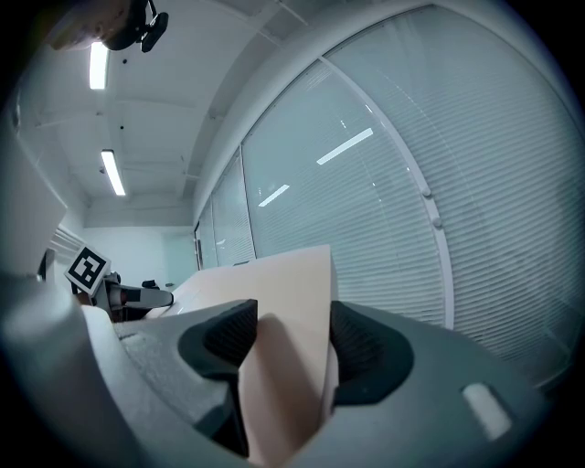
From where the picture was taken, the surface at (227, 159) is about 153 centimetres away.
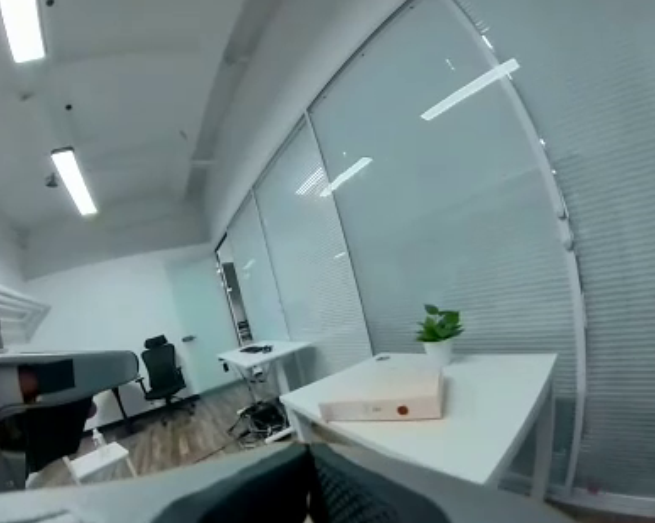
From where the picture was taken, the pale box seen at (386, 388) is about 63 centimetres away.
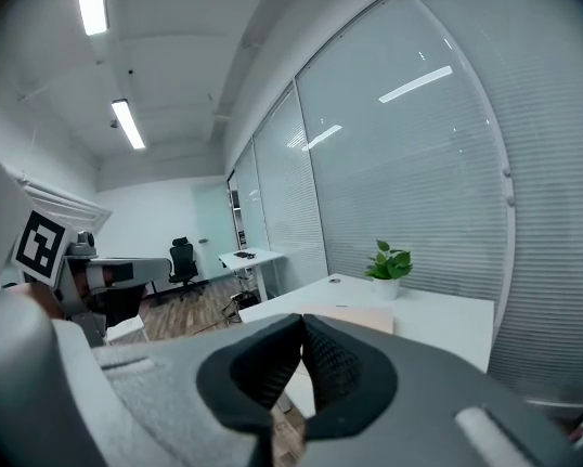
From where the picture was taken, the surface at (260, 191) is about 215 centimetres away.
